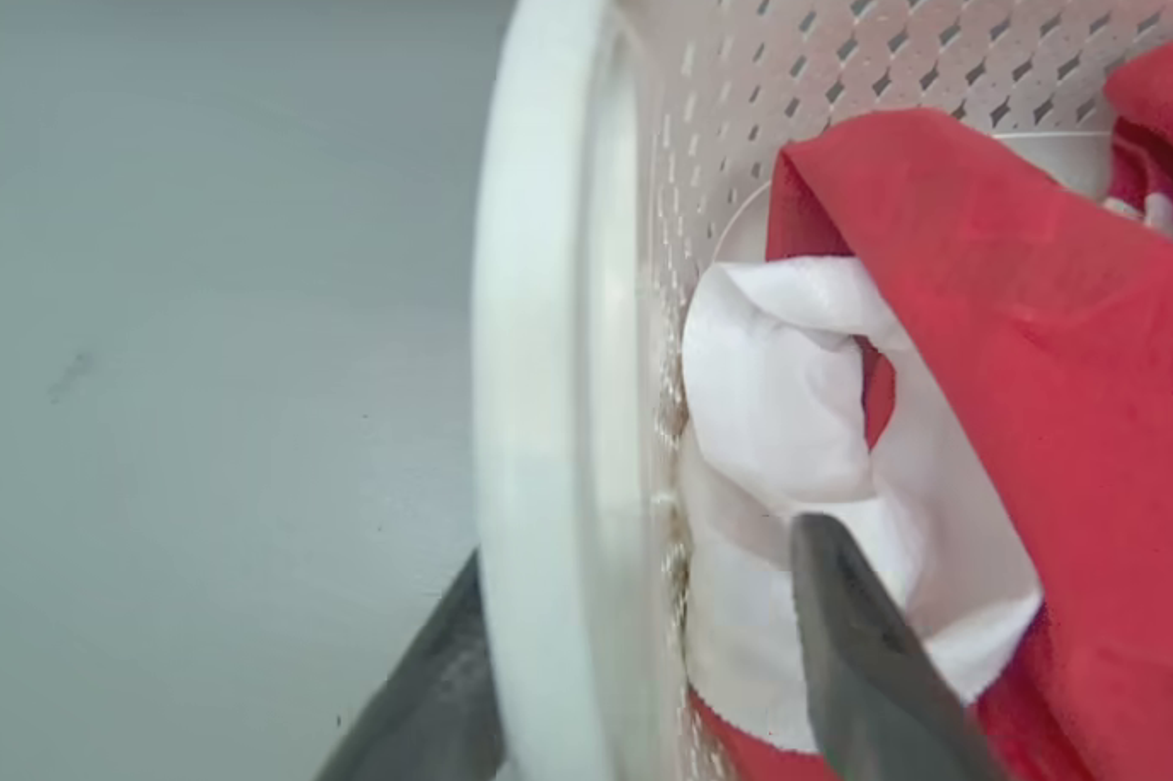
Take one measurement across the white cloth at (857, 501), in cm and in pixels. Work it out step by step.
Physical span ≈ 6.1 cm
Edge pixels: (683, 509), (997, 496)
Apparent span = √((997 − 683)² + (509 − 496)²) = 314 px
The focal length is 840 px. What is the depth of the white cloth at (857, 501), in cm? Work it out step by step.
Distance = focal length × physical span / apparent span = 840 × 6.1 / 314 = 16.3 cm
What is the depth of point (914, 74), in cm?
18.7
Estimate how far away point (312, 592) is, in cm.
25.7
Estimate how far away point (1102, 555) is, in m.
0.153
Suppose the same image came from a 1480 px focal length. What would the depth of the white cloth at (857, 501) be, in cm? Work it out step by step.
Distance = focal length × physical span / apparent span = 1480 × 6.1 / 314 = 28.8 cm
